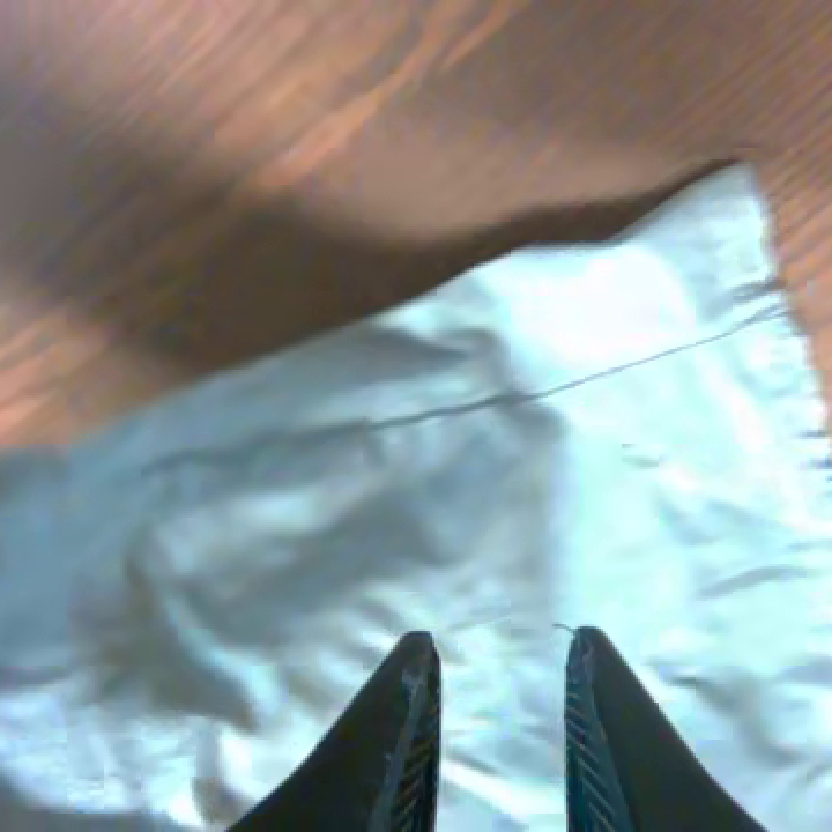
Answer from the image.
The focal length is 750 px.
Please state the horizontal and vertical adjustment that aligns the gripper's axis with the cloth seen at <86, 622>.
Left 0.209 metres, down 0.178 metres
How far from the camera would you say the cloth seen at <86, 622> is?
0.371 metres
